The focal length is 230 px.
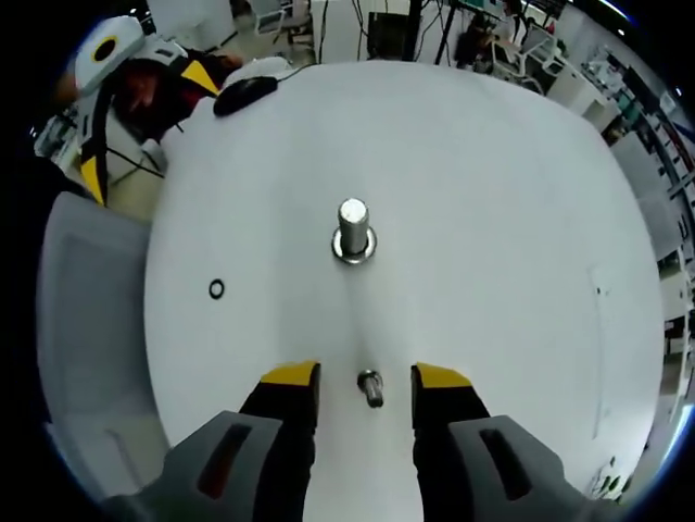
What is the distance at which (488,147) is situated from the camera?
0.24 metres

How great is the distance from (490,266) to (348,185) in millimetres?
160

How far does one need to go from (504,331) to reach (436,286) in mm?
84

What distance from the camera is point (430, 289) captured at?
0.620 ft

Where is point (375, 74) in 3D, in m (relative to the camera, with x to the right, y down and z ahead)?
(0.032, -0.317, 0.284)

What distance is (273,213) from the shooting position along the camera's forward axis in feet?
0.68

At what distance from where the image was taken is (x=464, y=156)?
234mm

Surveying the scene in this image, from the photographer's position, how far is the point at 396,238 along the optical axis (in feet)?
0.66

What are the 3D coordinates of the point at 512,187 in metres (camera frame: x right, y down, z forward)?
(0.192, -0.096, 0.225)

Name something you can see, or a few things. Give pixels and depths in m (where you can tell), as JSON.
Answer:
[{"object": "small upright bolt", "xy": [371, 386]}, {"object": "washer", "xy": [216, 289], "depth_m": 0.186}]

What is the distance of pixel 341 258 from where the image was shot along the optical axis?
0.599ft

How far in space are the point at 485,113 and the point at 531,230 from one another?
21.1cm

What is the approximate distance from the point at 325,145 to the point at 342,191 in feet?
0.23

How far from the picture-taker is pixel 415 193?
21.6 cm

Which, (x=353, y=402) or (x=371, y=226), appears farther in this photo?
(x=371, y=226)

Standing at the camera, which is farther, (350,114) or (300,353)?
(350,114)

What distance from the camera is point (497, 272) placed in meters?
0.19

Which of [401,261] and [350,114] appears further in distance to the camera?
[350,114]
